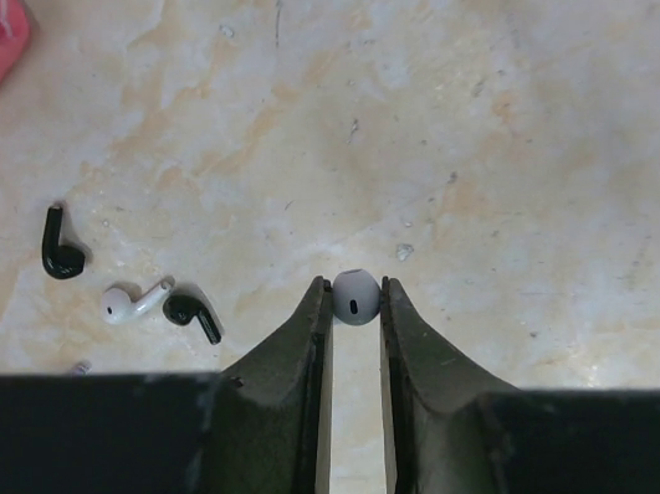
Input: Let me know the depth of the spot at (185,303).
Output: 236 millimeters
Input: distance from camera to the spot at (348,47)?
Output: 211 millimeters
Input: how far the spot at (518,384) from the spot at (315,11)
Output: 222 millimeters
Input: Camera-to-spot at (220,158) range?
Output: 222 millimeters
Input: Please tell me the depth of the spot at (546,197) as seen from the camera.
Output: 239 millimeters
Input: What distance separates the spot at (315,11) from the camera?
Output: 206 millimeters
Input: Could you work out the distance between the spot at (546,197) and the spot at (185,303)?
Output: 185 millimeters
